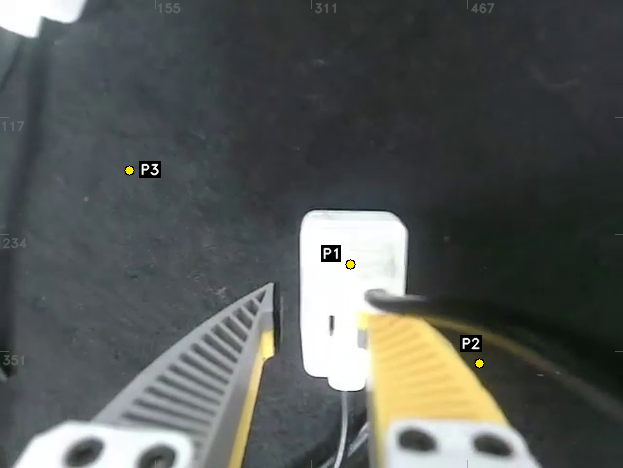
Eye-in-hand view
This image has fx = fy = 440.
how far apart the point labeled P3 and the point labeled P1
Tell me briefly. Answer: Roughly 62 millimetres in a straight line.
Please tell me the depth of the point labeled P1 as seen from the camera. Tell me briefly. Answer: I'd say 105 millimetres.
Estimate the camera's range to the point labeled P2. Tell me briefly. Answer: Looks like 125 millimetres.
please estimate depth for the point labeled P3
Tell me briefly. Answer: The camera is 115 millimetres from the point labeled P3.
